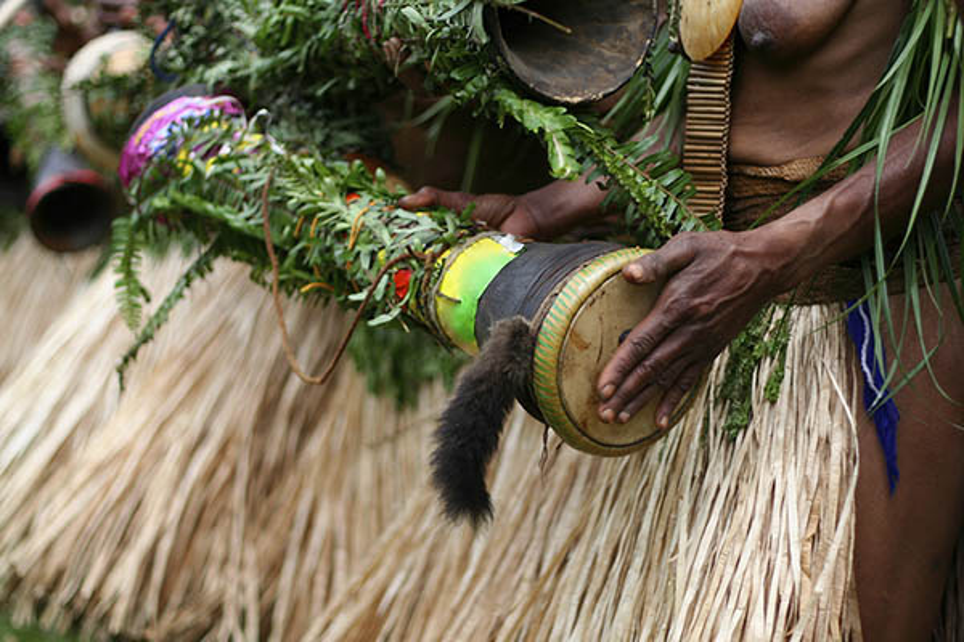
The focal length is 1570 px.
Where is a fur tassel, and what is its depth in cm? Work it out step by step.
Pixel: (479, 421)
Edge pixels: (449, 517), (514, 316)
Size in the image = sqrt((514 - 449)^2 + (517 - 316)^2) = 211 px
Physical size: about 19.0 cm
Distance = focal length * physical size / size in the image = 1570 * 19.0 / 211 = 141.4 cm
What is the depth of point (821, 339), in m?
1.65
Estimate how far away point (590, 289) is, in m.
1.41
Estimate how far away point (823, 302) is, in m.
1.64
